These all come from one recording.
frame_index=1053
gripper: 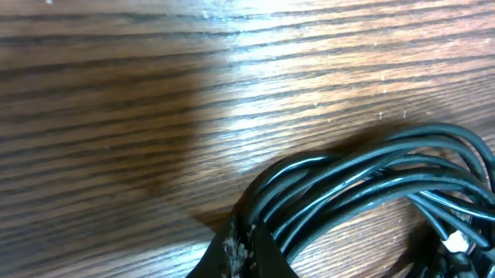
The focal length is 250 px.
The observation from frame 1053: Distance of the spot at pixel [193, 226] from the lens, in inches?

About 3.6 inches.

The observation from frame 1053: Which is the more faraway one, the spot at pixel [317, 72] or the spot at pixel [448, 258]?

The spot at pixel [448, 258].

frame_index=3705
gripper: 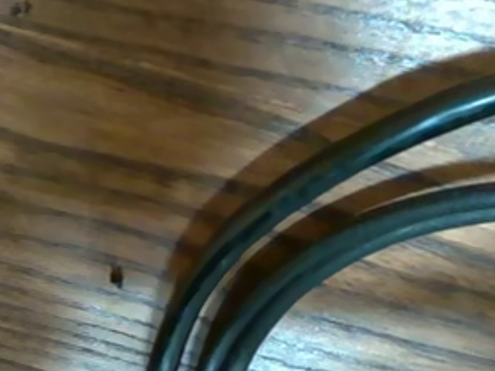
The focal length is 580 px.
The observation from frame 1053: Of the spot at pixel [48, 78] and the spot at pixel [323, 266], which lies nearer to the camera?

The spot at pixel [48, 78].

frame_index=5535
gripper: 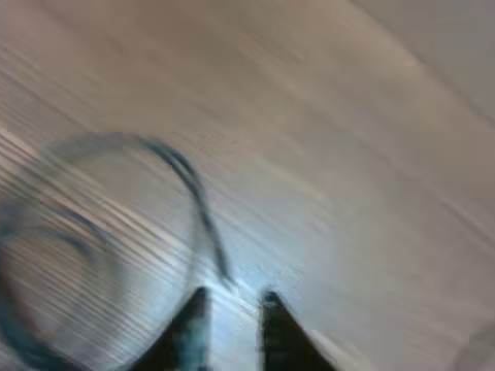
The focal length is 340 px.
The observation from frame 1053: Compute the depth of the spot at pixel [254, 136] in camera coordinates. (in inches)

About 3.5 inches.

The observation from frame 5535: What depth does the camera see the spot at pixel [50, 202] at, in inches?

About 10.3 inches.

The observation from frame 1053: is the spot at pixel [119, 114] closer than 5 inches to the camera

Yes.

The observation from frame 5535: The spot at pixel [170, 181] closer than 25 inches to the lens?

Yes.

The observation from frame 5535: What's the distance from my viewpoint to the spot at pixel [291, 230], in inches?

About 13.1 inches.

